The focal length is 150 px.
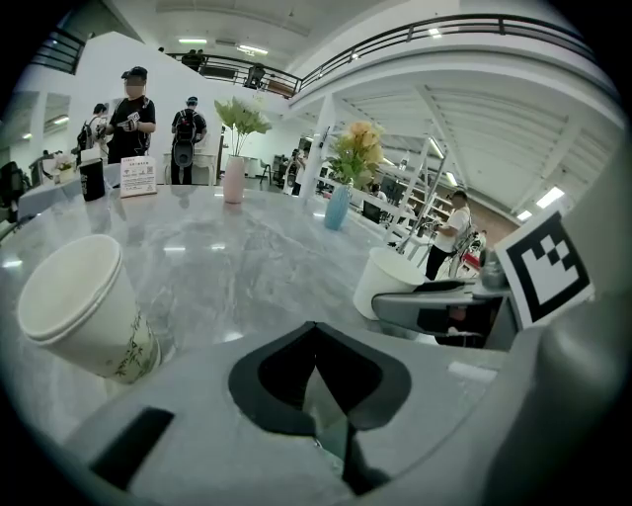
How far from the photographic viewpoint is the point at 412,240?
72.26 inches

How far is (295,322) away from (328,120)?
3274 mm

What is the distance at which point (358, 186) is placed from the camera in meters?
0.394

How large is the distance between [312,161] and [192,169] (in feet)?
7.430

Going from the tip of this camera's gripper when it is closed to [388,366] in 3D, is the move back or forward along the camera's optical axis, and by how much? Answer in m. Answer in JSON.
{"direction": "back", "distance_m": 0.058}

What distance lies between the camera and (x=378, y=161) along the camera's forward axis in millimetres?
357

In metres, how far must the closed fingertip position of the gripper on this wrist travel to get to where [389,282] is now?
0.079

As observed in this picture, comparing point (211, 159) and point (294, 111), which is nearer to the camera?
point (211, 159)

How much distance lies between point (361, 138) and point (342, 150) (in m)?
0.059

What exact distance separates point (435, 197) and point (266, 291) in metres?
5.929

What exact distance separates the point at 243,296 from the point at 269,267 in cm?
6.3

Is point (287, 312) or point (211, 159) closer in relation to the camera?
point (287, 312)

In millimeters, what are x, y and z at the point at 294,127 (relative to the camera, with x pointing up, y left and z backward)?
(4035, 701, -4172)

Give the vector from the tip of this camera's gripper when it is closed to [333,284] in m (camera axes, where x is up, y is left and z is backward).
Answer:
(0.001, -0.018, -0.107)

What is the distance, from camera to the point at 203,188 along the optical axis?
43.8 centimetres

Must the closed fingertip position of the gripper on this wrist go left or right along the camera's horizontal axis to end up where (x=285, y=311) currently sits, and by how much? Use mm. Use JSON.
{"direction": "left", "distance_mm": 41}

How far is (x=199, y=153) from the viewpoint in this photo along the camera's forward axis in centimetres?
215.6

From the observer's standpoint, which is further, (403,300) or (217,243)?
(217,243)

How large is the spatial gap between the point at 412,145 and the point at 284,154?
14.092 ft

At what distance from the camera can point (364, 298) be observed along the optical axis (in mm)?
170

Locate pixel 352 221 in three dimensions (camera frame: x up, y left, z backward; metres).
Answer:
(0.099, -0.134, -0.539)

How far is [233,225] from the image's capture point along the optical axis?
27.9 cm

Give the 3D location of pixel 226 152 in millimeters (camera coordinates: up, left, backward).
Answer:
(2761, 2562, -3486)

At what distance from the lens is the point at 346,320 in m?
0.165

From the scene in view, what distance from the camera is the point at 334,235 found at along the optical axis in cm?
37.7

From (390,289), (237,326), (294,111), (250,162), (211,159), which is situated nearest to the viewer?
(237,326)

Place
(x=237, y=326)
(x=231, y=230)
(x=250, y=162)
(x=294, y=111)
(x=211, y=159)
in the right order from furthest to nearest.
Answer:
(x=250, y=162)
(x=294, y=111)
(x=211, y=159)
(x=231, y=230)
(x=237, y=326)
